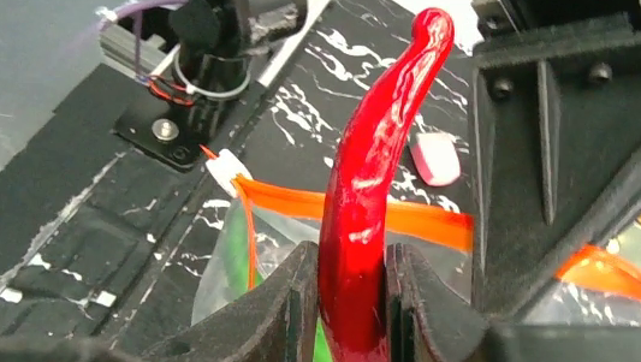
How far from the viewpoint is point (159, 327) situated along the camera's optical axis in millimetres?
375

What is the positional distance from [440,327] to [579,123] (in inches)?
3.85

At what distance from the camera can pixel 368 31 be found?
60.1cm

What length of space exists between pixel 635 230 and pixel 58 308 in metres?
0.483

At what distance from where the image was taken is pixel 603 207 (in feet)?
0.449

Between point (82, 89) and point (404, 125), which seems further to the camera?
point (82, 89)

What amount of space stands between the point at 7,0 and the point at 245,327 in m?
0.483

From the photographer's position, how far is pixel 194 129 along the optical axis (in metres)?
0.457

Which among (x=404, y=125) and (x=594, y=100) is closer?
(x=404, y=125)

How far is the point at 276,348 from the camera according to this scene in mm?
79

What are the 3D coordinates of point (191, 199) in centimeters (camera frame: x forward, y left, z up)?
(43.1, 10.1, -1.5)

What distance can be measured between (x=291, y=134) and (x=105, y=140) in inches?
6.11

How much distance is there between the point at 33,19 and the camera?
462 mm

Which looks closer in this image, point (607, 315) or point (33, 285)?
point (33, 285)

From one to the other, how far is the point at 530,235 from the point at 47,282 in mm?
329

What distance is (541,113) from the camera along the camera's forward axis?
5.83 inches

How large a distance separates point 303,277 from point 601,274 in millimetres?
92

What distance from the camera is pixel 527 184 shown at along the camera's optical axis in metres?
0.153

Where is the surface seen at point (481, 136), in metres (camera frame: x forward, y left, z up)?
(0.162, -0.052, 0.014)

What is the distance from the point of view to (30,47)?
0.449m

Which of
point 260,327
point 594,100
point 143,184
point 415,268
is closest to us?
point 260,327

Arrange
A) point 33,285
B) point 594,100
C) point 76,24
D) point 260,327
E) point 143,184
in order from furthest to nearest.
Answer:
point 76,24
point 143,184
point 33,285
point 594,100
point 260,327

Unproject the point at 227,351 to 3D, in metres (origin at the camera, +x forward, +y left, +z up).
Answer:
(0.071, 0.012, -0.023)
